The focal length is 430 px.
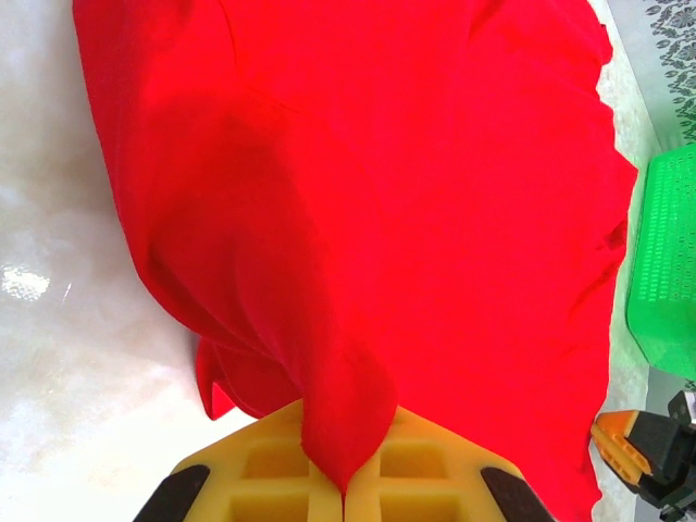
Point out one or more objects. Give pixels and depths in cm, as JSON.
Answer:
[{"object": "red t-shirt", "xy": [413, 195], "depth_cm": 27.3}]

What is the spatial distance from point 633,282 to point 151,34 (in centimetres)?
66.8

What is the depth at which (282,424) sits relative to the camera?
0.077m

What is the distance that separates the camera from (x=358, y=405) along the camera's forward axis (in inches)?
2.96

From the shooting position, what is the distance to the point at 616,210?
18.65 inches

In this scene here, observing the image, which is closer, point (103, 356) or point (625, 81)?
point (103, 356)

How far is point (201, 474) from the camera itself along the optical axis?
6.2 centimetres

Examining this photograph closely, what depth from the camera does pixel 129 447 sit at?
158 mm

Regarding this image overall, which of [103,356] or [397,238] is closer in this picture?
[103,356]

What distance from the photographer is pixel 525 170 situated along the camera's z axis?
361 mm

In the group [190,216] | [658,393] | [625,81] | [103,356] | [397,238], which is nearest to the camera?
[190,216]

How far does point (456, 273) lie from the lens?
0.998 ft

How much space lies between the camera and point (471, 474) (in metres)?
0.062

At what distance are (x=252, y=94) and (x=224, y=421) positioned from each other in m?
0.142

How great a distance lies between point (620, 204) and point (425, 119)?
0.335 m

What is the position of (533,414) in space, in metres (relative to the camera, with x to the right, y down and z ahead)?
(0.171, 0.134, 0.378)

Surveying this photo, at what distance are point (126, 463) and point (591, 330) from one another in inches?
17.31

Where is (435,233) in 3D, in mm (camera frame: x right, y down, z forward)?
(64, -21, 289)
